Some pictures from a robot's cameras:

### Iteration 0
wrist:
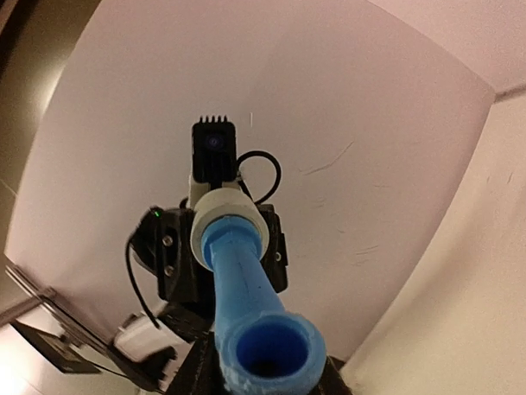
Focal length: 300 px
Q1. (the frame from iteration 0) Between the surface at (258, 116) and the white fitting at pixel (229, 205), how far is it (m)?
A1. 0.476 metres


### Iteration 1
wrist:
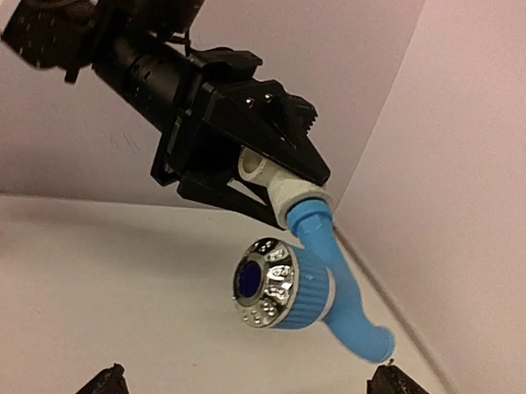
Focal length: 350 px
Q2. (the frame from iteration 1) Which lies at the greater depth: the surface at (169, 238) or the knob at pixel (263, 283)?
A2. the surface at (169, 238)


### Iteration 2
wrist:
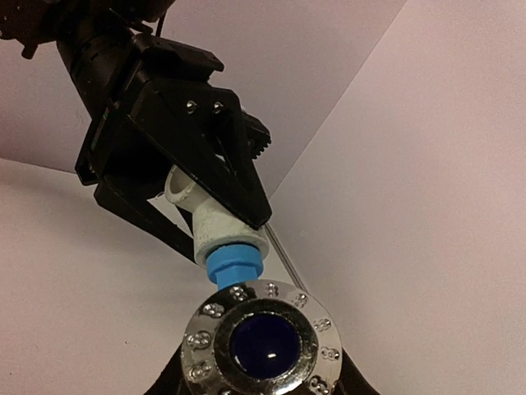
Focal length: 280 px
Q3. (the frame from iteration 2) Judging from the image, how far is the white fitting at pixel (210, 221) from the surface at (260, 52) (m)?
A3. 0.480 metres


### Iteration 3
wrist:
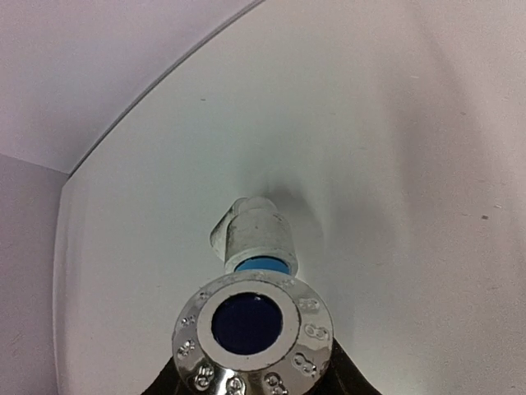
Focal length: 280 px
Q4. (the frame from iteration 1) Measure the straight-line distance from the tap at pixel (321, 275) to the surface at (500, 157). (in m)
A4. 0.485 metres

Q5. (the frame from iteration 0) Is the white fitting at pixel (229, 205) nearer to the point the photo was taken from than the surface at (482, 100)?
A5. yes

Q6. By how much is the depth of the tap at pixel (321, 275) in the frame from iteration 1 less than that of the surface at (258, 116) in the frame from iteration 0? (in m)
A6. 0.417 metres

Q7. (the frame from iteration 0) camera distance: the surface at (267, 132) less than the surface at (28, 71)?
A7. yes

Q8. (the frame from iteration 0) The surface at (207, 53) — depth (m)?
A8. 0.574 metres

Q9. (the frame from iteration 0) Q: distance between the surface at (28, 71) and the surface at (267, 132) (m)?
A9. 1.223 metres

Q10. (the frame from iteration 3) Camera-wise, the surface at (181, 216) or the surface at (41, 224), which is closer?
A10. the surface at (181, 216)

